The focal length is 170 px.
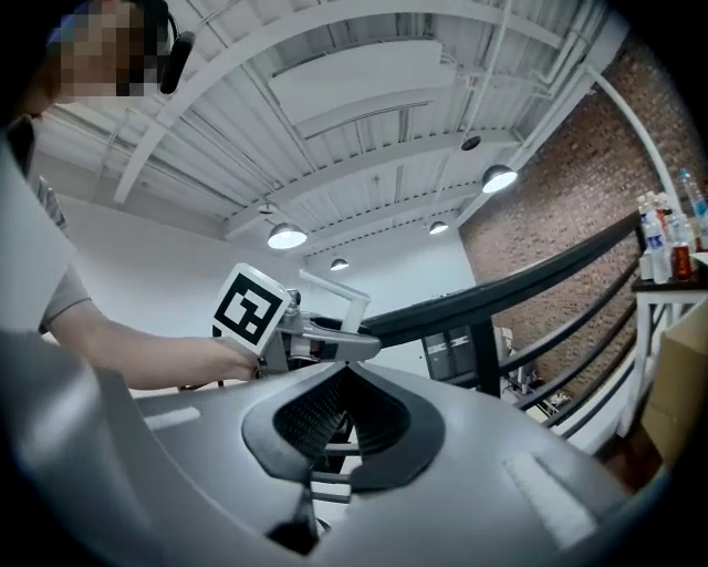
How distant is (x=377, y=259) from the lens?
577.7 cm

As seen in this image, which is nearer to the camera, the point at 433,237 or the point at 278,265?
the point at 278,265

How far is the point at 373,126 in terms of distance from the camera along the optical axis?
1.703m

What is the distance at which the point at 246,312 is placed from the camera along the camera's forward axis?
0.457 feet

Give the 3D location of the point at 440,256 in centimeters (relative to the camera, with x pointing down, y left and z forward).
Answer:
(-81.8, -319.7, 537.6)

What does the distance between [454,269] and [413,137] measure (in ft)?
15.215

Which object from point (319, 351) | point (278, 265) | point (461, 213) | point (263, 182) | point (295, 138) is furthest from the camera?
point (461, 213)

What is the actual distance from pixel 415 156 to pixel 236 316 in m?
2.826

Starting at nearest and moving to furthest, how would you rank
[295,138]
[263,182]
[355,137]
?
[295,138], [355,137], [263,182]

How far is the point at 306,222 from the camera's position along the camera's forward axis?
3778 millimetres

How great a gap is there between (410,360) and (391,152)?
6017 mm

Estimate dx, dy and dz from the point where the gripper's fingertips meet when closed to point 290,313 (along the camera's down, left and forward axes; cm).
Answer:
(-1.5, 5.8, 7.2)

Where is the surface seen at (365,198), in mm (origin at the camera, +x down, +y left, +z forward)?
(-1782, -362, 3456)

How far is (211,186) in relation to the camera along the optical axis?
5.962ft

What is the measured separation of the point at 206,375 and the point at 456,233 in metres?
6.783

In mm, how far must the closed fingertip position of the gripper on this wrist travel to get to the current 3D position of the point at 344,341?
73

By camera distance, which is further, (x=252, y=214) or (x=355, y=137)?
(x=252, y=214)

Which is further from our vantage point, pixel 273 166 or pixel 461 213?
pixel 461 213

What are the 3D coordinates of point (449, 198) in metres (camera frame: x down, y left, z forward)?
(-2.099, -2.603, 3.704)

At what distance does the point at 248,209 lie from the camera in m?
2.544

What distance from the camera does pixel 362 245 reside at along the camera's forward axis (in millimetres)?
5900

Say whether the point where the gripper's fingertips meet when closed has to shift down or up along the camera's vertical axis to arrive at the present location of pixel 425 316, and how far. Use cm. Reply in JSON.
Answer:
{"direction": "down", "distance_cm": 2.9}

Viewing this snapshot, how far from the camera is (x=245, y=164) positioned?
5.672 feet

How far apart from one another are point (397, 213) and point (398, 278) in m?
2.383

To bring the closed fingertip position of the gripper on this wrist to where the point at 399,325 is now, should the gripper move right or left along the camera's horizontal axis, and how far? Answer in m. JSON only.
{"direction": "right", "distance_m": 0.123}

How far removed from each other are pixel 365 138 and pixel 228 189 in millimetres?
2132

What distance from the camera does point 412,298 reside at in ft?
18.125
